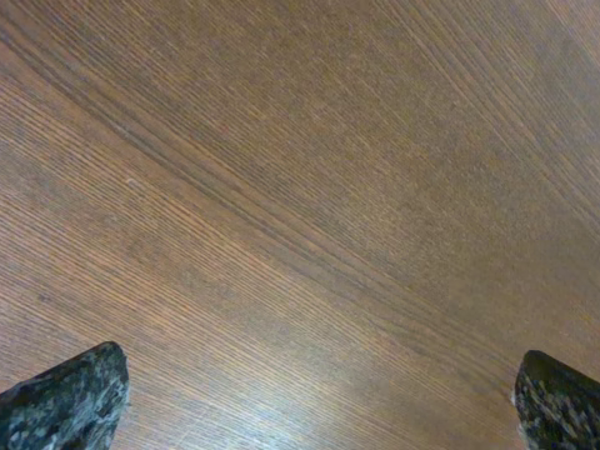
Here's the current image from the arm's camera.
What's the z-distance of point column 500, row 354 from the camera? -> Around 32.8 cm.
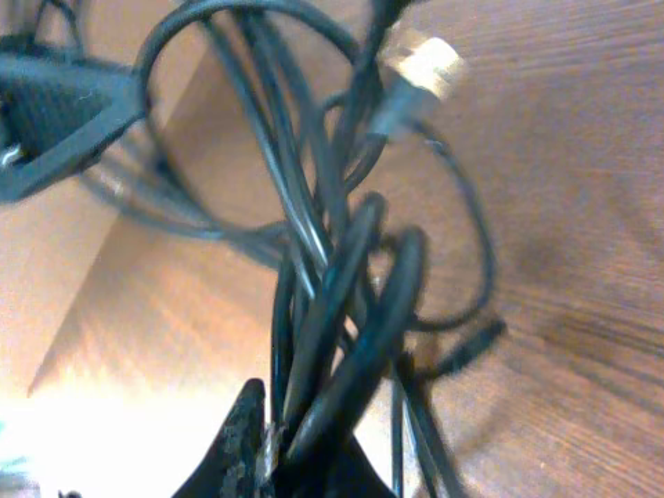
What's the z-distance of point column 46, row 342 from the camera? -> Around 75.2 cm.
